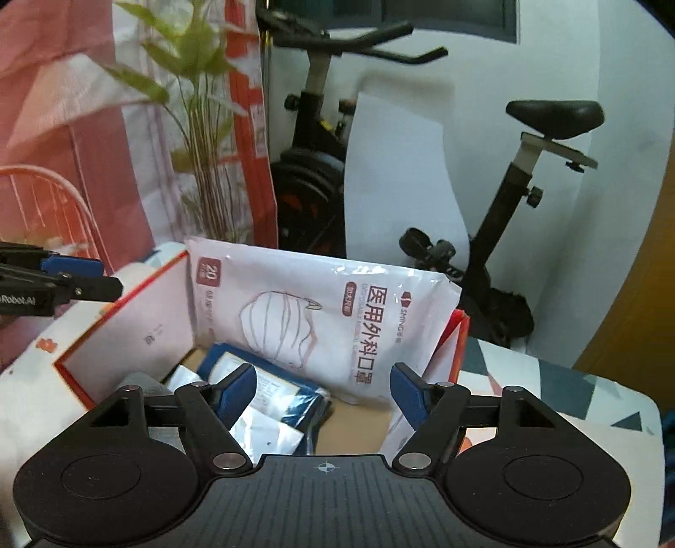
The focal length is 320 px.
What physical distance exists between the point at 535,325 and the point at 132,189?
1.218m

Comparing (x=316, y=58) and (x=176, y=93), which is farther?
(x=316, y=58)

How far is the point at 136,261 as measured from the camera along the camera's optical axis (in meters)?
0.555

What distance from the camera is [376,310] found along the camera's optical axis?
257 mm

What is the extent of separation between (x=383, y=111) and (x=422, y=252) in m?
0.413

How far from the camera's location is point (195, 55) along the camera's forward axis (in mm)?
469

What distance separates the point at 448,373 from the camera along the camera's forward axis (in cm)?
20.9

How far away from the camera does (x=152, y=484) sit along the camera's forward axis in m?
0.048

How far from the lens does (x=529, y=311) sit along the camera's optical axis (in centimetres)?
94.1

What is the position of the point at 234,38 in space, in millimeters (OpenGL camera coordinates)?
(-204, 579, -515)

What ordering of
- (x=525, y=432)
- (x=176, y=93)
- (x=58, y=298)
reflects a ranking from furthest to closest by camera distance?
(x=176, y=93) → (x=58, y=298) → (x=525, y=432)

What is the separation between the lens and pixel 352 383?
0.946ft

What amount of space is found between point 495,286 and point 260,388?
1043 mm

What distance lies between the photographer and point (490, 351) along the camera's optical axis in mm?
375

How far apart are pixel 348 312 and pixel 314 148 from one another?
0.706 meters

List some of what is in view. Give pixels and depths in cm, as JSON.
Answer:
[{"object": "red-edged cardboard box", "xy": [74, 358], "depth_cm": 21.7}]

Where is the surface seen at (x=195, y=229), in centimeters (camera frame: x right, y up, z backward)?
(-29.5, 15.0, -67.0)

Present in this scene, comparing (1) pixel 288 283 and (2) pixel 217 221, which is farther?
(2) pixel 217 221
